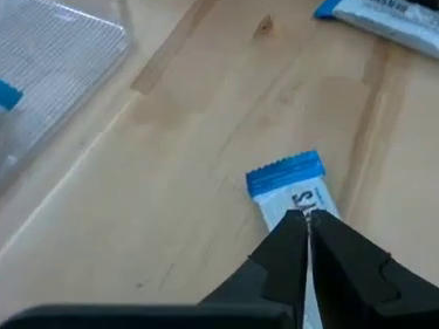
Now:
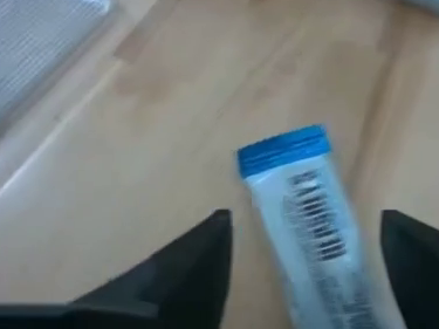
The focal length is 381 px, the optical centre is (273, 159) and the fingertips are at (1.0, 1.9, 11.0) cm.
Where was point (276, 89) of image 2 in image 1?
[277, 119]
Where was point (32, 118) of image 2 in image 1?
[60, 144]
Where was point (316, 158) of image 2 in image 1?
[313, 180]
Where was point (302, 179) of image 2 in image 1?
[301, 198]
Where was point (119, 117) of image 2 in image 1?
[138, 144]
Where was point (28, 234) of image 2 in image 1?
[65, 247]
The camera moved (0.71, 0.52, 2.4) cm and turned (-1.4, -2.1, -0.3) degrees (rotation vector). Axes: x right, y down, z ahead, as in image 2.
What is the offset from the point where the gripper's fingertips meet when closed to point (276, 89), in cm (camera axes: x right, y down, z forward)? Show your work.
Match in image 1: (277, 119)
Lens distortion: small
Without the rotation = (277, 119) rotated by (1.4, 2.1, 0.3) degrees = (291, 110)
Shift in y = 110 - 89 = 21 px
Pixels from centre = 110 - 159 = -49 px
Depth = (focal length × move down - pixels from centre × move ahead) / shift = (381 × 0.52 - (-49) × 2.4) / 21 = (198.12 - (-117.6)) / 21 = 315.72 / 21 = 15.0 cm
Right of the camera = (x - centre x) × depth / focal length = (276 - 273) × 15.0 / 381 = 0.1 cm
Down from the camera = (y - centre y) × depth / focal length = (89 - 159) × 15.0 / 381 = -2.8 cm
Offset = (right, down, depth) - fingertips = (0.1, -2.8, 15.0) - (1.0, 1.9, 11.0) = (-0.9, -4.7, 4.0) cm
Would closing now pinch that exact spot? no
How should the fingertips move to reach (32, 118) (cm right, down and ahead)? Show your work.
Match in image 1: (60, 144)
Lens distortion: small
Without the rotation = (60, 144) rotated by (1.4, 2.1, 0.3) degrees = (78, 134)
Shift in x = 78 - 32 = 46 px
Pixels from centre = 78 - 273 = -195 px
Depth = (focal length × move right - pixels from centre × move ahead) / shift = (381 × 0.71 - (-195) × 2.4) / 46 = (270.51 - (-468)) / 46 = 738.51 / 46 = 16.1 cm
Right of the camera = (x - centre x) × depth / focal length = (32 - 273) × 16.1 / 381 = -10.2 cm
Down from the camera = (y - centre y) × depth / focal length = (118 - 159) × 16.1 / 381 = -1.7 cm
Offset = (right, down, depth) - fingertips = (-10.2, -1.7, 16.1) - (1.0, 1.9, 11.0) = (-11.2, -3.6, 5.1) cm
Would closing now pinch that exact spot? no
